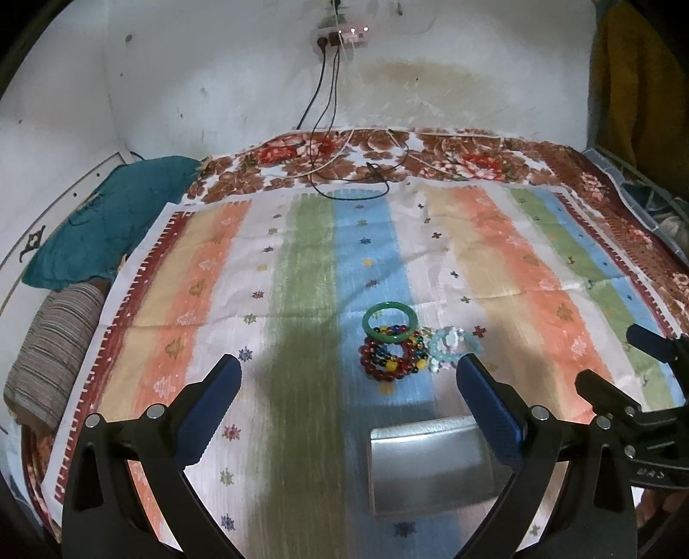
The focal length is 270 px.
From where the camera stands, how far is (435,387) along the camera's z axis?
0.967 ft

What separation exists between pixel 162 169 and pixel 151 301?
52.6 centimetres

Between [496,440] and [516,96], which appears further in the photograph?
[516,96]

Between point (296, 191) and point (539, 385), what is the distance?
0.676 m

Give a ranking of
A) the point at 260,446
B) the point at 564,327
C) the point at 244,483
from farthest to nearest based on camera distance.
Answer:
1. the point at 564,327
2. the point at 260,446
3. the point at 244,483

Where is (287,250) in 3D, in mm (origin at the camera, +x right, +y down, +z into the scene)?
(-117, -63, 493)

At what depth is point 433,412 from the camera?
274mm

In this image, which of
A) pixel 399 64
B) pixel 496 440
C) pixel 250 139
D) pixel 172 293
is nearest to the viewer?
pixel 496 440

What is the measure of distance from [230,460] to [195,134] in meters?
1.052

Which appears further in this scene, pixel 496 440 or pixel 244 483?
pixel 244 483

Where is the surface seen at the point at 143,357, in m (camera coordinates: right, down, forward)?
(-0.340, 0.122, 0.327)

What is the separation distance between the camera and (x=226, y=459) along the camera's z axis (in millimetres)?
230

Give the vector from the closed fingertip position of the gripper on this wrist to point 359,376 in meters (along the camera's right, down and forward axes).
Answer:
(0.013, 0.080, 0.184)

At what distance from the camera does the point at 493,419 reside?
0.073 m

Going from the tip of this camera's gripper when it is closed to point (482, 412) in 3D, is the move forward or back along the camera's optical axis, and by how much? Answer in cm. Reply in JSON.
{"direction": "back", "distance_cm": 4.9}

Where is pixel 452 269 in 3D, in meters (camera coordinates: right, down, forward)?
(0.175, -0.025, 0.427)

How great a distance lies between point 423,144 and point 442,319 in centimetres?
66.0

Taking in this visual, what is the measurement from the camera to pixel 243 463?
0.228 meters

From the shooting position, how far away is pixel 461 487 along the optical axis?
20.1cm

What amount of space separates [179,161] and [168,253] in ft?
1.417

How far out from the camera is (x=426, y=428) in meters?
0.226

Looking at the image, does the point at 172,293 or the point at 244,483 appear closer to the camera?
the point at 244,483

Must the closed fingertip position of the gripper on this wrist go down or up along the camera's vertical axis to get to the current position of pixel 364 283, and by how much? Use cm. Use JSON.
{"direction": "up", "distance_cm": 3.6}

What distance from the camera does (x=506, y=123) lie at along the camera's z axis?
0.777 metres

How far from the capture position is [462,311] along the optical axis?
36.7cm

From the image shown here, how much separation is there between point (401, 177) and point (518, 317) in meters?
0.499

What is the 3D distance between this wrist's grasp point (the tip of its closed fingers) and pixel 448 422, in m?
0.161
